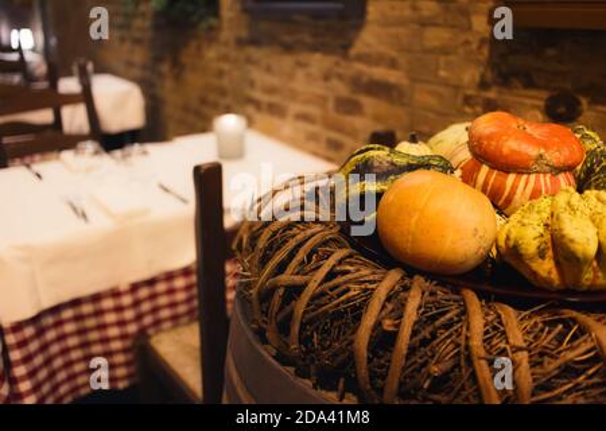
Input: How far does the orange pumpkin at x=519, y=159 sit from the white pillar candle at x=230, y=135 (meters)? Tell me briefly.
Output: Close to 0.98 meters.
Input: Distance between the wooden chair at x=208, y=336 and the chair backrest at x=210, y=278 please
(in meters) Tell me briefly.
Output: ~0.11 meters
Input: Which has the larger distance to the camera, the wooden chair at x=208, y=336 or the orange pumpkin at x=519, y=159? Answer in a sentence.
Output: The more distant is the wooden chair.
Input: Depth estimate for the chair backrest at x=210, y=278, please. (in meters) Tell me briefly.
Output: 1.56 meters or so.
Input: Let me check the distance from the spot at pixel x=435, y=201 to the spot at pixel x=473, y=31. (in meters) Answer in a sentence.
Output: They're about 0.85 meters apart.
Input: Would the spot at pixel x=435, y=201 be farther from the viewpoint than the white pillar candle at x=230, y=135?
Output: nope
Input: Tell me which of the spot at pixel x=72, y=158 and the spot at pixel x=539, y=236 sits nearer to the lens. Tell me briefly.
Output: Looks like the spot at pixel x=539, y=236.
